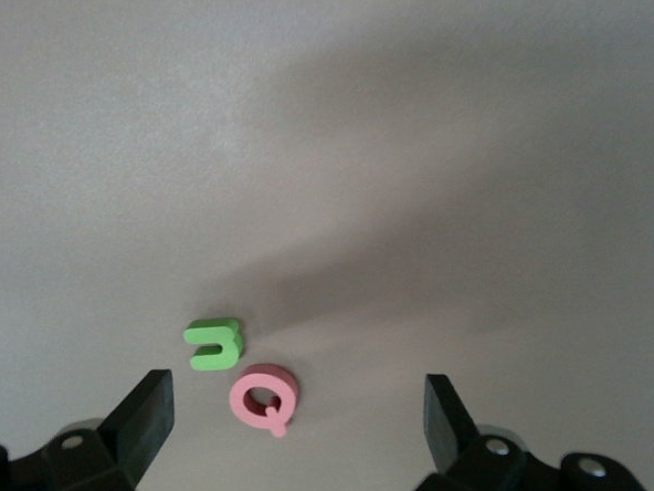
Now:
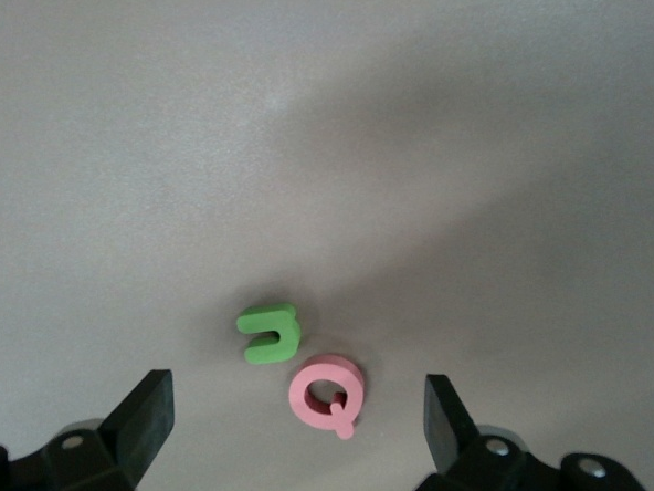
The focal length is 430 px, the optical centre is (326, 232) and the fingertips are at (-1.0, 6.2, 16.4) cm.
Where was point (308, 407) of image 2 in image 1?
[246, 409]
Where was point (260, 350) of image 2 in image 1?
[204, 359]
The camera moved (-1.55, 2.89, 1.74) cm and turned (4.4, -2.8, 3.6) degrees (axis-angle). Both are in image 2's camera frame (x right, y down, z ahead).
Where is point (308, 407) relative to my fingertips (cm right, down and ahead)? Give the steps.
In image 1: (246, 409)
Lens distortion: small
With the camera's turn undone = (246, 409) rotated by (-4.4, 2.8, -3.6) degrees = (278, 452)
Disparity in y = 452 - 407 = 45 px
Pixels from centre = 452 - 232 = 220 px
Depth = (focal length * move down - pixels from centre * move ahead) / disparity = (430 * 2.89 - 220 * 1.74) / 45 = (1242.7 - 382.8) / 45 = 859.9 / 45 = 19.1 cm
Right of the camera = (x - centre x) * depth / focal length = (308 - 326) * 19.1 / 430 = -0.8 cm
Down from the camera = (y - centre y) * depth / focal length = (407 - 232) * 19.1 / 430 = 7.8 cm
Offset = (right, down, depth) - fingertips = (-0.8, 7.8, 19.1) - (-1.0, 6.2, 16.4) = (0.2, 1.6, 2.7) cm
Between the fingers? no
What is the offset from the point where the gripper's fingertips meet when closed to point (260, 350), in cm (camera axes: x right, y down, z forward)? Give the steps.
In image 1: (204, 359)
Lens distortion: small
With the camera's turn undone = (204, 359) rotated by (-4.4, 2.8, -3.6) degrees = (233, 401)
Disparity in y = 401 - 350 = 51 px
Pixels from centre = 401 - 232 = 169 px
Depth = (focal length * move down - pixels from centre * move ahead) / disparity = (430 * 2.89 - 169 * 1.74) / 51 = (1242.7 - 294.06) / 51 = 948.64 / 51 = 18.6 cm
Right of the camera = (x - centre x) * depth / focal length = (260 - 326) * 18.6 / 430 = -2.9 cm
Down from the camera = (y - centre y) * depth / focal length = (350 - 232) * 18.6 / 430 = 5.1 cm
Offset = (right, down, depth) - fingertips = (-2.9, 5.1, 18.6) - (-1.0, 6.2, 16.4) = (-1.9, -1.1, 2.2) cm
Between the fingers? no
